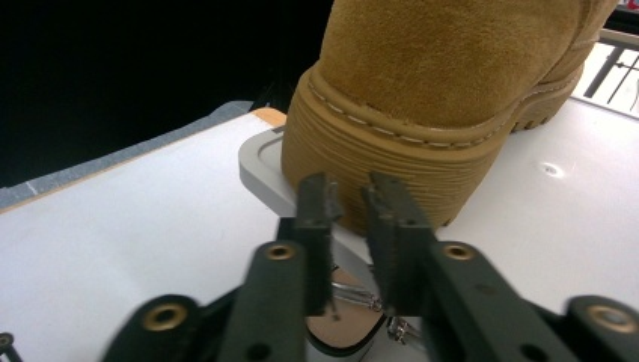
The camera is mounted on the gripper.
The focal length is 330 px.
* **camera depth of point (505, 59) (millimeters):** 95
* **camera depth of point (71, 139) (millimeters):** 948
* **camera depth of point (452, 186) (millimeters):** 107
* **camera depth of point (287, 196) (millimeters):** 128
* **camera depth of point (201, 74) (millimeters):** 1215
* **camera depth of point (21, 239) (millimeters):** 314
